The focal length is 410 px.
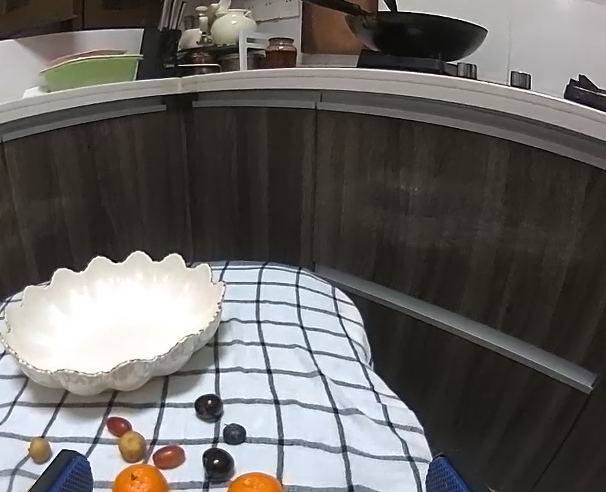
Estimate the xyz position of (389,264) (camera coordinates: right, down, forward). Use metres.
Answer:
(0.154, 0.030, 0.721)

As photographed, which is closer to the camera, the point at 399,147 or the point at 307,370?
the point at 307,370

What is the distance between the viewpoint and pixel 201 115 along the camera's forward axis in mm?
897

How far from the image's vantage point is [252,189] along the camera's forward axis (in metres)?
0.871

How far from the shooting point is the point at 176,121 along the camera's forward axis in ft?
3.038

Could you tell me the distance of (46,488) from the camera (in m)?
0.070

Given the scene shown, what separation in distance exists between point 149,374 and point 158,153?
0.666 meters

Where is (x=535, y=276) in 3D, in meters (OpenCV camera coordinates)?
(0.357, 0.030, 0.561)

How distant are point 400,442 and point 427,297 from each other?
0.389 metres

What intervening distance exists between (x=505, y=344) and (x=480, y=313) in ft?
0.223

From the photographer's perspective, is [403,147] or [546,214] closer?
[546,214]

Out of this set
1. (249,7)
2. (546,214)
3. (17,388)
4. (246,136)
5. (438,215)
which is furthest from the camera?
(249,7)

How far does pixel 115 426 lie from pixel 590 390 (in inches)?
26.83

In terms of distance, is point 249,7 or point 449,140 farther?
point 249,7

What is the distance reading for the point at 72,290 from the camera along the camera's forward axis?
1.701 ft

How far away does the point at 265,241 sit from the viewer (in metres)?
0.890

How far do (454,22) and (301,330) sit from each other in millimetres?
665

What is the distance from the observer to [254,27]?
1.251 m

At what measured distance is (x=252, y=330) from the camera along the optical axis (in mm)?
515

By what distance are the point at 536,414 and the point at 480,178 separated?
1.329 feet

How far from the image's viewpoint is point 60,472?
7.7cm

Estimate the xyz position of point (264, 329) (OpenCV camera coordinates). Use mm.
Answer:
(-49, 106, 516)

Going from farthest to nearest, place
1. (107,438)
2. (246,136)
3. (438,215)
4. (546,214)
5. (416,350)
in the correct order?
(246,136) → (416,350) → (438,215) → (546,214) → (107,438)
